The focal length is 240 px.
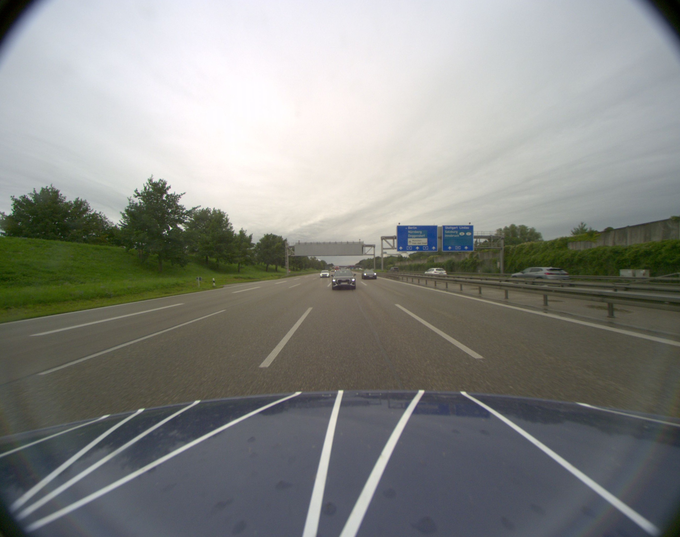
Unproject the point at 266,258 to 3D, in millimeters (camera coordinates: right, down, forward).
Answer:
(-24796, -4266, 79101)

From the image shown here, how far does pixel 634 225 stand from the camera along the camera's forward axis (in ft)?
85.1

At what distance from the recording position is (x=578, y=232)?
38525 millimetres

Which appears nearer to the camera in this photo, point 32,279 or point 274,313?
point 274,313

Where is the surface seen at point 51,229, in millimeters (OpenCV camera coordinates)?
(-41477, -6031, 34219)

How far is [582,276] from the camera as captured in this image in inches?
611

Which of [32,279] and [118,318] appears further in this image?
[32,279]

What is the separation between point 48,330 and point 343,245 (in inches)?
2388

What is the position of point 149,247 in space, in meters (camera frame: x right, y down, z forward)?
(-23.95, -2.98, 29.77)

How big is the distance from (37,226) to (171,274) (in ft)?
64.6

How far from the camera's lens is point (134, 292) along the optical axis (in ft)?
61.4

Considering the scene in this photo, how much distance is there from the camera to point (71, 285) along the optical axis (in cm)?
1792

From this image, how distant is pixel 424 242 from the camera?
51855 millimetres

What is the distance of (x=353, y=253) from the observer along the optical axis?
64.1m

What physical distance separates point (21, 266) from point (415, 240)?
5352 centimetres

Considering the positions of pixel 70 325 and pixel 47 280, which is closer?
pixel 70 325

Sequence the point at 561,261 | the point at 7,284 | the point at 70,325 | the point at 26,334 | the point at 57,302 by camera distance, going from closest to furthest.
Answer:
1. the point at 26,334
2. the point at 70,325
3. the point at 57,302
4. the point at 7,284
5. the point at 561,261

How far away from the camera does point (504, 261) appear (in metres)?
52.4

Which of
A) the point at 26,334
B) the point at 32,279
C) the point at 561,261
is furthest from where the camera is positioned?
the point at 561,261

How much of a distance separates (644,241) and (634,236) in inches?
54.9

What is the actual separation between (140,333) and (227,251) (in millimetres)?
43551

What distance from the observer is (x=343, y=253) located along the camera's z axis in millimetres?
64233

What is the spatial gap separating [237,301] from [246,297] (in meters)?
2.13
